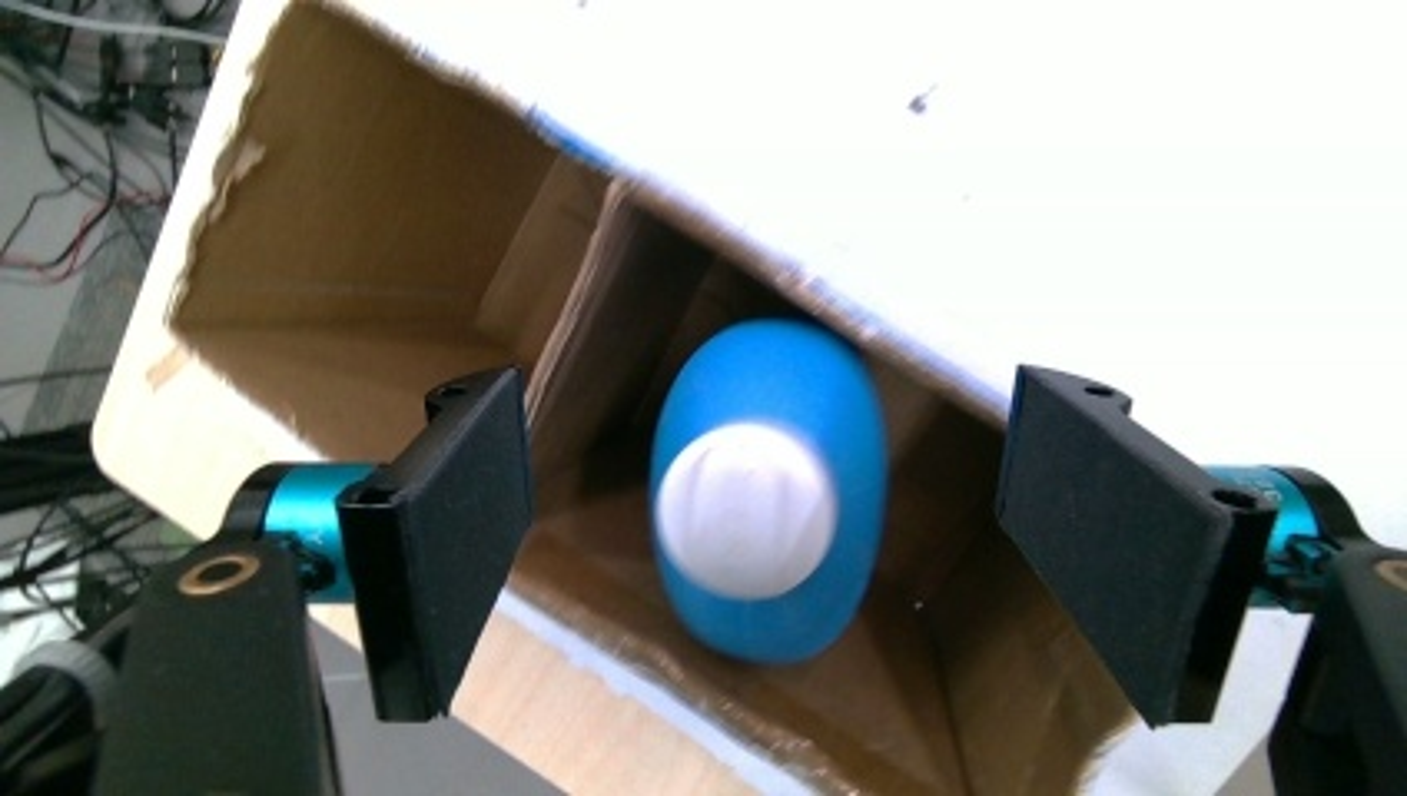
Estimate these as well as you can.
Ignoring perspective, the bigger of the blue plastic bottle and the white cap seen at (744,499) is the blue plastic bottle.
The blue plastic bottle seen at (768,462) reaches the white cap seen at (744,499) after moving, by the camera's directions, 4 mm left, 7 mm down and 1 mm forward.
